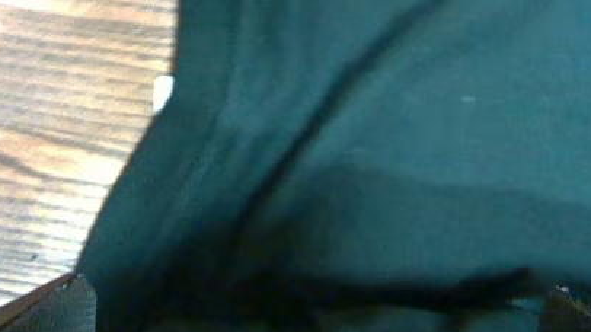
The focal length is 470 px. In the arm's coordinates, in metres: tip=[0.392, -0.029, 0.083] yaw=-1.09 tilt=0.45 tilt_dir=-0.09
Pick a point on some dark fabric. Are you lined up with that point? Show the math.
Dark fabric: pixel (469, 125)
Spot straight below the gripper: (260, 206)
Error right in the picture ≈ 0.087 m
Error up in the picture ≈ 0.030 m
Picture right, in the arm's axes = (cos(yaw), sin(yaw)) = (cos(-1.09), sin(-1.09)) = (0.462, -0.887)
Picture up, in the arm's axes = (-sin(yaw), cos(yaw)) = (0.887, 0.462)
Move = error right × picture right + error up × picture up = 0.087 × (0.462, -0.887) + 0.030 × (0.887, 0.462) = (0.067, -0.063) m
Goal = tip + move = (0.392, -0.029) + (0.067, -0.063) = (0.459, -0.092) m
Distance to move = √(0.067² + (-0.063)²) = 0.092 m
Lined up (within 0.02 m)? 0.092 ≥ 0.02, so no
